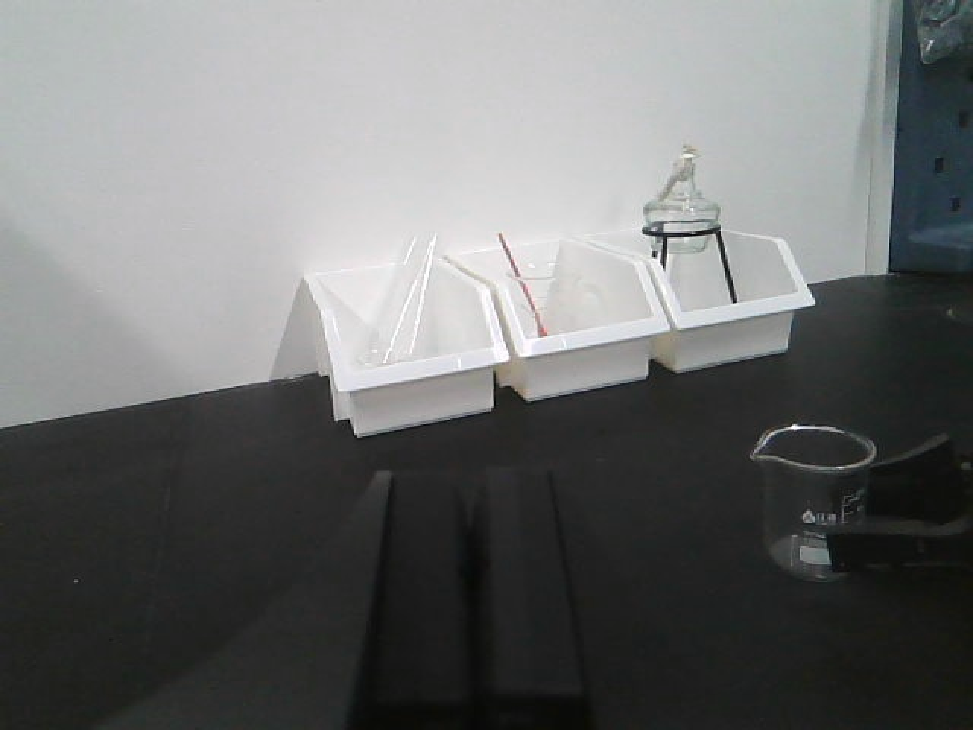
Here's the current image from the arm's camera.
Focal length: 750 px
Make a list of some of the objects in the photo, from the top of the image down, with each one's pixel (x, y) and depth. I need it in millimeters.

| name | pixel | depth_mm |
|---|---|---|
| glass flask | [680, 209] | 765 |
| white plastic bin | [579, 317] | 820 |
| white plastic bin | [709, 329] | 725 |
| white plastic bin | [459, 341] | 728 |

